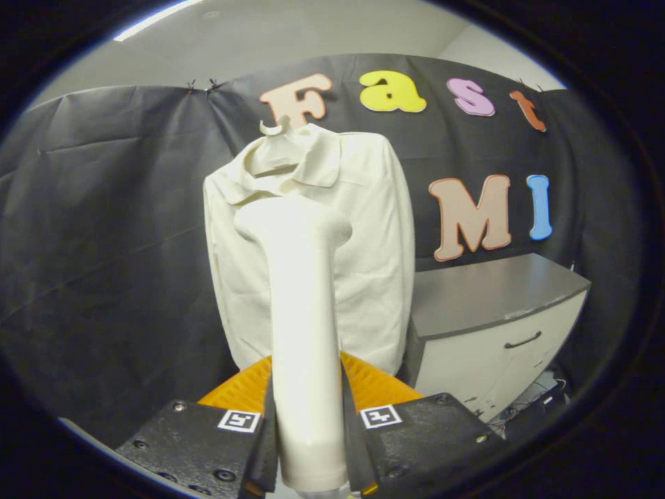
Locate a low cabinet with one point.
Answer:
(501,326)

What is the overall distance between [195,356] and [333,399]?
0.63m

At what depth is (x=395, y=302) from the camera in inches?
14.70

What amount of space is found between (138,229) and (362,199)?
554 mm

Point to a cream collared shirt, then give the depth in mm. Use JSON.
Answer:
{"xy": [372, 276], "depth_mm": 372}

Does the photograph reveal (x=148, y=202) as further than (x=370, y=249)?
Yes

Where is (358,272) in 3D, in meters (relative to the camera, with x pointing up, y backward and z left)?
(-0.044, -0.377, -0.044)

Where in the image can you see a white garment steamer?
(300,326)

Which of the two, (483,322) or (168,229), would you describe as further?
(168,229)

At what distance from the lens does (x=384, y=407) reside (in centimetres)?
6.4

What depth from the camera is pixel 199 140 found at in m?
0.60

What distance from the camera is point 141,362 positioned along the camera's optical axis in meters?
0.36

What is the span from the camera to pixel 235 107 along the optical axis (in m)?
0.67

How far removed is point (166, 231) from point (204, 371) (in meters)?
0.48

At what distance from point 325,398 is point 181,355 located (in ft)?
2.05

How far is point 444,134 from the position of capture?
0.62 meters

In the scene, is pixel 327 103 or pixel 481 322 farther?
pixel 327 103

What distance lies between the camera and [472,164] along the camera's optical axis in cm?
62.9

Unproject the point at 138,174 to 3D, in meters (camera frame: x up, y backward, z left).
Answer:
(0.253, -0.424, 0.529)

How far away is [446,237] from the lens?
0.70 m

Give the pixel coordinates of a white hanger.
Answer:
[278, 139]
